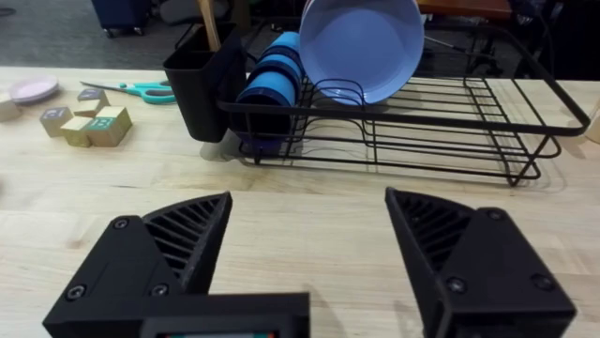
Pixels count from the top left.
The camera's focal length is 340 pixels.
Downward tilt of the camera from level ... 41 degrees
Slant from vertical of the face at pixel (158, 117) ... 90 degrees
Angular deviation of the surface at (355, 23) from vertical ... 15 degrees
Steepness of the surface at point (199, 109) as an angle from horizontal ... 86 degrees
